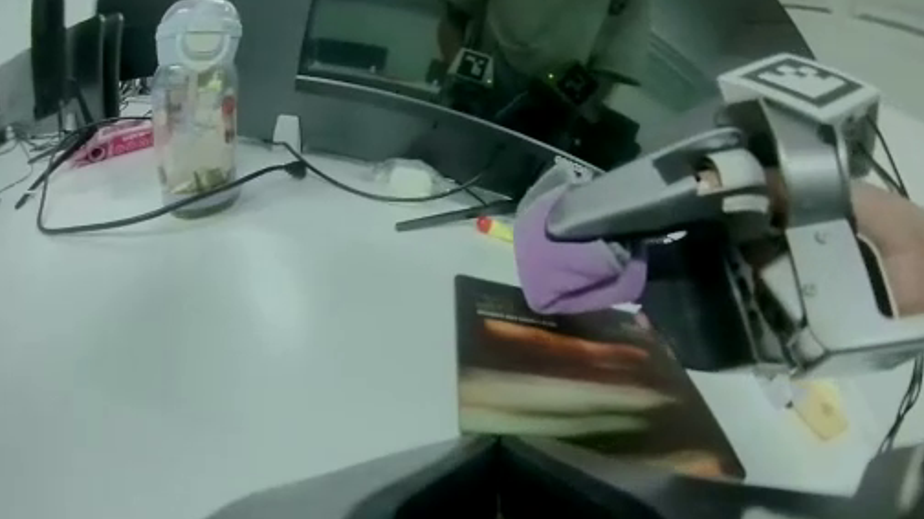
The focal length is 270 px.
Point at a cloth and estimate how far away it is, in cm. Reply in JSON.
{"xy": [563, 276], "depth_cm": 14.0}
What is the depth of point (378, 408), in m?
0.129
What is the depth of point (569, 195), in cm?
13.7
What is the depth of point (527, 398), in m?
0.161
